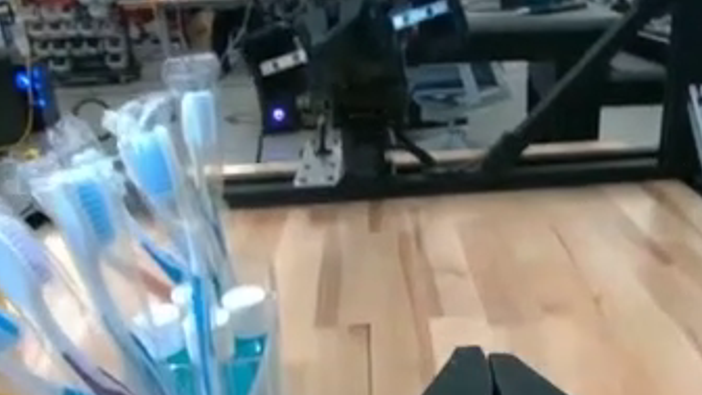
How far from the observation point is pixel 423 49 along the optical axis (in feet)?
1.855

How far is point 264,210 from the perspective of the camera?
64.7cm

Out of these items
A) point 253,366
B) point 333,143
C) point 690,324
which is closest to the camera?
point 253,366

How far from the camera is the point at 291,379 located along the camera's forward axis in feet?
1.299

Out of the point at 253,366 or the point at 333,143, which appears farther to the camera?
the point at 333,143

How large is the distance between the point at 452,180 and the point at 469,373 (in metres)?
0.560

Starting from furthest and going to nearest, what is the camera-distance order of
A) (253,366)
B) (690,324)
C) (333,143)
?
(333,143)
(690,324)
(253,366)

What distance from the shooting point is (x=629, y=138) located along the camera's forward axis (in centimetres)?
69.8

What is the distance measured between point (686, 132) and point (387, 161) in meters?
0.289

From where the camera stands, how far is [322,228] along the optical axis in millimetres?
593

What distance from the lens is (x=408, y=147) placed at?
0.653m

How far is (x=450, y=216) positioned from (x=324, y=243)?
0.115 meters

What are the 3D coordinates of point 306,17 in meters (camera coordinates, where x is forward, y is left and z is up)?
(0.526, 0.032, 0.133)

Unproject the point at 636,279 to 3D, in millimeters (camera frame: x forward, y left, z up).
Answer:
(465, -205, -58)

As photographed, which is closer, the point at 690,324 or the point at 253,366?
the point at 253,366

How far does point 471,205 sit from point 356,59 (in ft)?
0.558

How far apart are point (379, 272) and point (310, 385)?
137 millimetres

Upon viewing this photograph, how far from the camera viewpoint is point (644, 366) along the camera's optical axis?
0.370 m

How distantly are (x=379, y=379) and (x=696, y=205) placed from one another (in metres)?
0.359

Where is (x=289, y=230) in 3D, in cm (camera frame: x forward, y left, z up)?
(59.4, 5.2, -3.0)

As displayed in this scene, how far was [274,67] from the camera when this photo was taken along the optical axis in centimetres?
56.3

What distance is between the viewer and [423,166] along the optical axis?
2.217 feet
